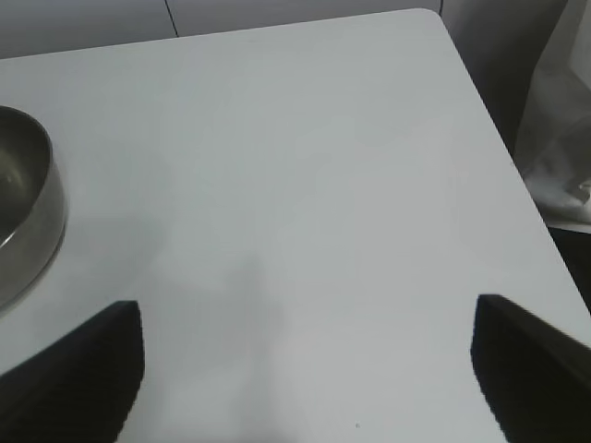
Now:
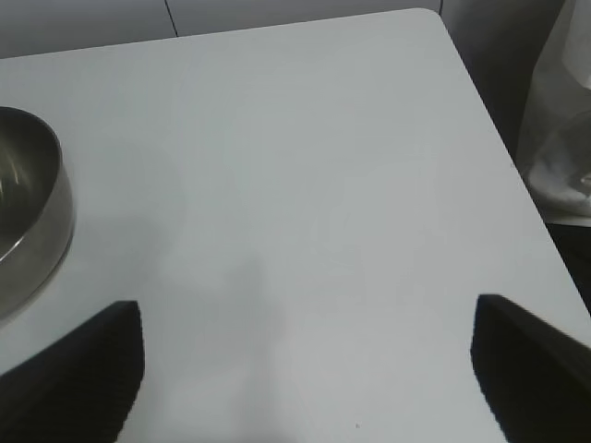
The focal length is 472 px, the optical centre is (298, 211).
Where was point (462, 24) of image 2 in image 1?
[462, 25]
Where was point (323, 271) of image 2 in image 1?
[320, 270]
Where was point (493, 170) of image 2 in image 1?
[493, 170]
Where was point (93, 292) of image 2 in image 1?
[85, 290]
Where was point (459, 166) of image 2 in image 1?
[458, 166]
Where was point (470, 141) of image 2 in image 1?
[470, 141]
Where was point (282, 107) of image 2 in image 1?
[280, 106]
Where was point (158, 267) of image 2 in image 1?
[152, 265]
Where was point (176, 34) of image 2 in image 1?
[177, 34]
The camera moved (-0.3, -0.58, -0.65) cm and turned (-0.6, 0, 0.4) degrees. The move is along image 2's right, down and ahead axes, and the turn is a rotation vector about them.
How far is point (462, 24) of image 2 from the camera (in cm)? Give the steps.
Same point in image 1: (462, 25)
Lens distortion: small
With the camera's turn undone = (462, 25) rotated by (0.6, 0, -0.4) degrees = (461, 18)
Shift in y = 18 - 24 = -6 px, too small to triangulate
Estimated depth ≈ 70.1 cm
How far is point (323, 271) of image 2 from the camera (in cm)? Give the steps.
Same point in image 1: (320, 270)
Lens distortion: small
With the camera's turn undone = (320, 270) rotated by (0.6, 0, -0.4) degrees = (320, 265)
Shift in y = 265 - 271 = -6 px, too small to triangulate
Estimated depth ≈ 38.8 cm
